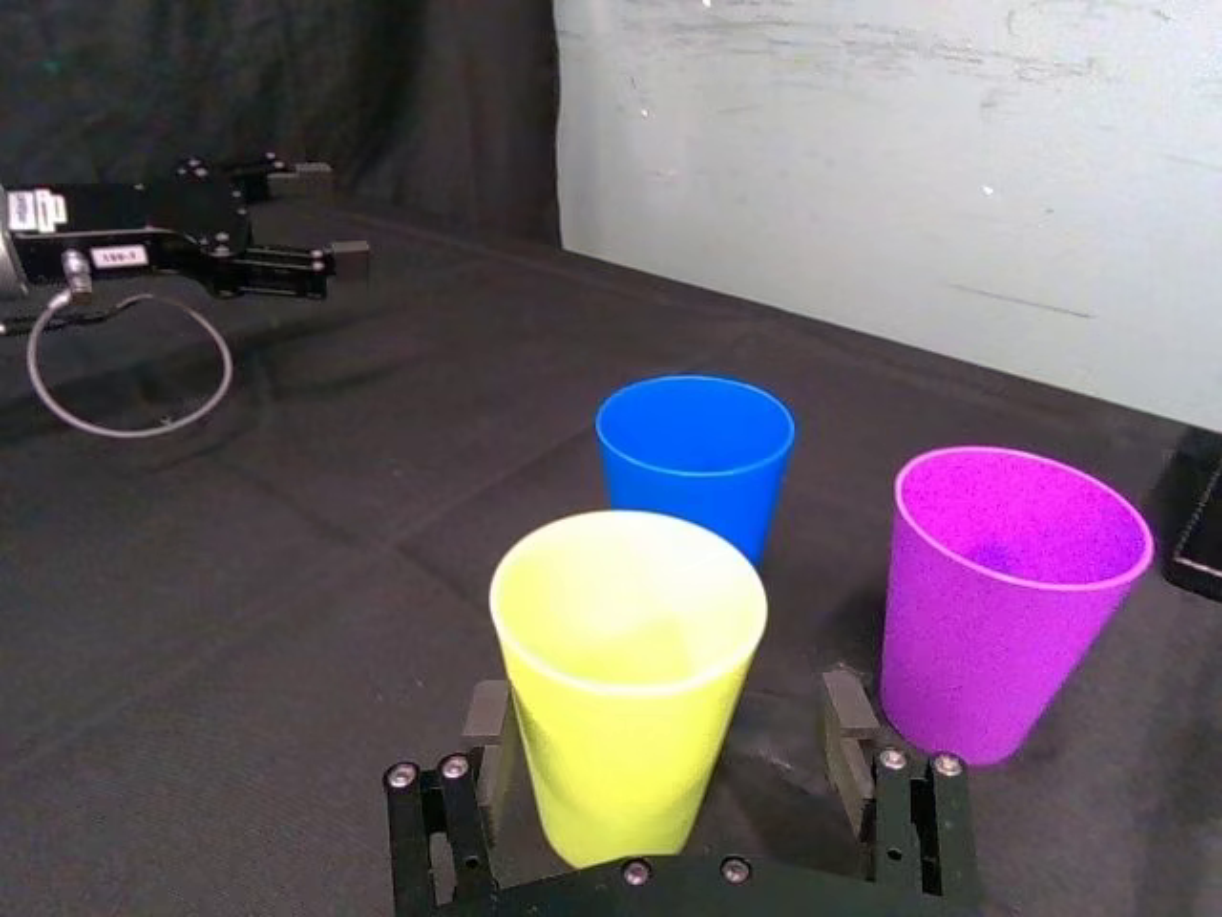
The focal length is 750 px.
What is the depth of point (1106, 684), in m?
0.253
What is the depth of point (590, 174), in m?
0.961
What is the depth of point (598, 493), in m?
0.351
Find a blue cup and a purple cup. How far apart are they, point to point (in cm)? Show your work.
Blue cup: at (697, 447), depth ≈ 28.0 cm
Purple cup: at (1020, 553), depth ≈ 23.5 cm
Offset across the image ≈ 10.3 cm
Depth offset = 28.0 − 23.5 = 4.5 cm
Distance = √(offset across the image² + depth offset²) = √(10.3² + 4.5²) = 11.2 cm
